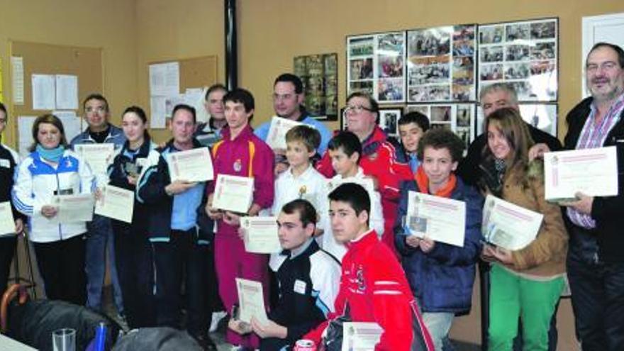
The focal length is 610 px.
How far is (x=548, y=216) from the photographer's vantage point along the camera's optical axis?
2744 millimetres

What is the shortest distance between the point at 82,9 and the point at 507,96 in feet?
15.3

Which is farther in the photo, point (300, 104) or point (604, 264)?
point (300, 104)

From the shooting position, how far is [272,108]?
5.81 metres

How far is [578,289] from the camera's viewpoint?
2648 millimetres

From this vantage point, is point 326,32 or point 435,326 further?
point 326,32

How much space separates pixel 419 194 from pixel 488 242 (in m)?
0.38

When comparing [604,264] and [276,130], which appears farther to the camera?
[276,130]

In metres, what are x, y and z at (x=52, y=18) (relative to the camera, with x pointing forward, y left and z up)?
(5.99, 2.55, 1.55)

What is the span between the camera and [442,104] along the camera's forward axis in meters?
4.68

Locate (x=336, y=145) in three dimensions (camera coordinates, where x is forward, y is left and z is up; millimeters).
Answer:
(3412, -137, 167)

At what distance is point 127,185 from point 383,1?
8.28ft

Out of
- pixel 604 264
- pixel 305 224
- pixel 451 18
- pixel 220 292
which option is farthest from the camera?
pixel 451 18

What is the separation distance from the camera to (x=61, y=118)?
6074 mm

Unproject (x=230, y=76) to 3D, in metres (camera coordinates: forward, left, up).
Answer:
(5.95, 0.79, 0.96)

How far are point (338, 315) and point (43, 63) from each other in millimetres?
4569

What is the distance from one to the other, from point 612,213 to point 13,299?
2.47m

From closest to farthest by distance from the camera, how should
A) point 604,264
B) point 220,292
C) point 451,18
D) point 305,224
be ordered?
point 604,264 → point 305,224 → point 220,292 → point 451,18

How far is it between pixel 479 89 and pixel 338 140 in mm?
1578

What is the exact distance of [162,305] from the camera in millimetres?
3900

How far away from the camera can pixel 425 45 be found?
4.73 m

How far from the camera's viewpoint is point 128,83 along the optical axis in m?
6.75

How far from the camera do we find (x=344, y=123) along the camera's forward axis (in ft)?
17.2
